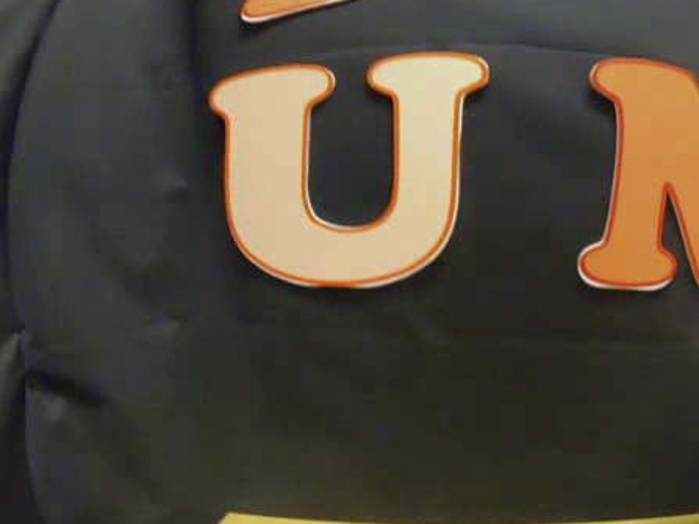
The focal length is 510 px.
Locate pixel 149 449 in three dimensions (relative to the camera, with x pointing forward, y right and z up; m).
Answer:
(0.598, -0.283, -0.265)

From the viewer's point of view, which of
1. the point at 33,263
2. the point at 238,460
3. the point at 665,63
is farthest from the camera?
the point at 238,460

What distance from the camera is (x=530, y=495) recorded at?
1.856 ft

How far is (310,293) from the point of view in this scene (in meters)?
0.600

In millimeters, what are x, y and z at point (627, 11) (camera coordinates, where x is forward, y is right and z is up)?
(486, 307, 383)

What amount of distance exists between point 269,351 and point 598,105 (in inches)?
20.35

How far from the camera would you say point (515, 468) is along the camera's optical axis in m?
0.566

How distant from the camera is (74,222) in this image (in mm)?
571

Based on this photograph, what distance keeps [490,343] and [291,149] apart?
1.151 feet

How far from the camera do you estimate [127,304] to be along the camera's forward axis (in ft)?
1.980

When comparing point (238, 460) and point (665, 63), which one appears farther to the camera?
point (238, 460)

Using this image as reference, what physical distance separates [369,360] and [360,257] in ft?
0.466

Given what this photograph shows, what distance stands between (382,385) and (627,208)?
37.8 centimetres

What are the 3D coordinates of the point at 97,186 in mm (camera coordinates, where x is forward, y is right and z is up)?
(591, -327, 127)

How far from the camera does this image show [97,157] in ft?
1.942

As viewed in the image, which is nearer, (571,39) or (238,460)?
(571,39)

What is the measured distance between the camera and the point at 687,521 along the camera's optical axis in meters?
0.506

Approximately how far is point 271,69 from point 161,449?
22.47 inches

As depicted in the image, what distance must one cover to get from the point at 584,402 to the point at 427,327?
0.223 metres

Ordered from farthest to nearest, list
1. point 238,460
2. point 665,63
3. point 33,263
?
point 238,460 → point 33,263 → point 665,63

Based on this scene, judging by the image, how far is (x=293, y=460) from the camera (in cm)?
63.1

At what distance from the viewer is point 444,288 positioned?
1.844 feet

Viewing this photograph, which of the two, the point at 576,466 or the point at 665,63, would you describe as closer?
the point at 665,63
